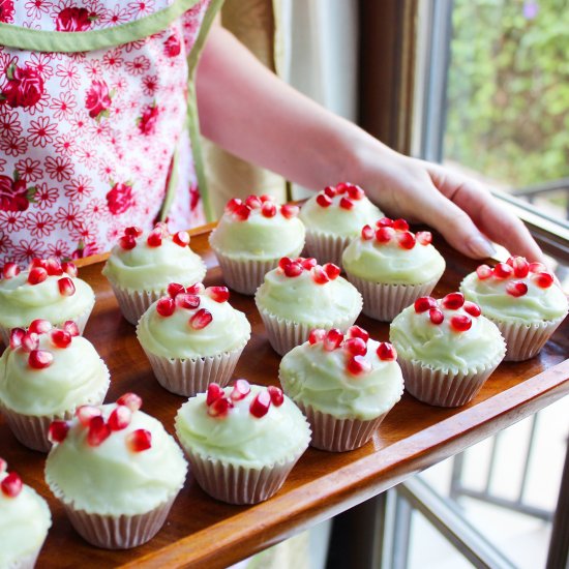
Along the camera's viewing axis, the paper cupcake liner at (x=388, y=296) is 80.3 centimeters out.
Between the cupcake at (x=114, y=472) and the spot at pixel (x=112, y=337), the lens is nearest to the cupcake at (x=114, y=472).
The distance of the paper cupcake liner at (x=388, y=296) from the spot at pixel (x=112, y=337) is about 18.3 centimeters.
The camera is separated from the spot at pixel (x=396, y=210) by 87.0 centimeters.
